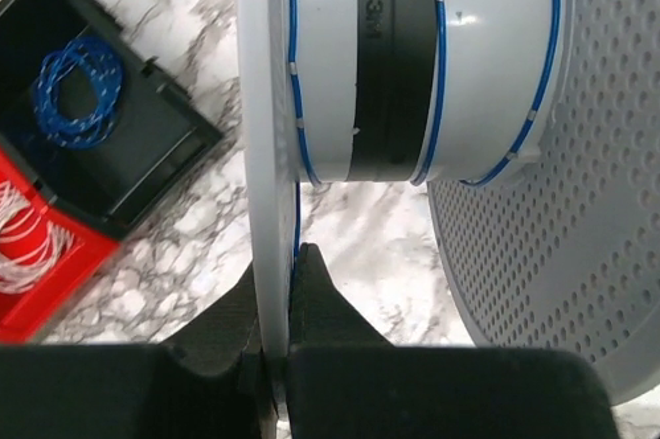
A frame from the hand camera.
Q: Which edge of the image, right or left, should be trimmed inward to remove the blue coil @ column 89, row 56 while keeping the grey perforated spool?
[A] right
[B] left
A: B
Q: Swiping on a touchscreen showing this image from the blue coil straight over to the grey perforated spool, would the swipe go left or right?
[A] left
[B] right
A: B
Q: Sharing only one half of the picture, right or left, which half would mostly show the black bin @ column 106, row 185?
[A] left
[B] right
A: A
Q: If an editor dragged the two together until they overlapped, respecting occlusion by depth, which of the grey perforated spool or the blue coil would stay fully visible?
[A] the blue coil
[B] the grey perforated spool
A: B
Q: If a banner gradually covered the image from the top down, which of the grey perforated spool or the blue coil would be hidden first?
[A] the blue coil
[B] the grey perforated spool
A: A
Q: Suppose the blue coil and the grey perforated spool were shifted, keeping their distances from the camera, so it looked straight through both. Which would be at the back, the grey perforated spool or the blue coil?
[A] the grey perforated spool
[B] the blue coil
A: B
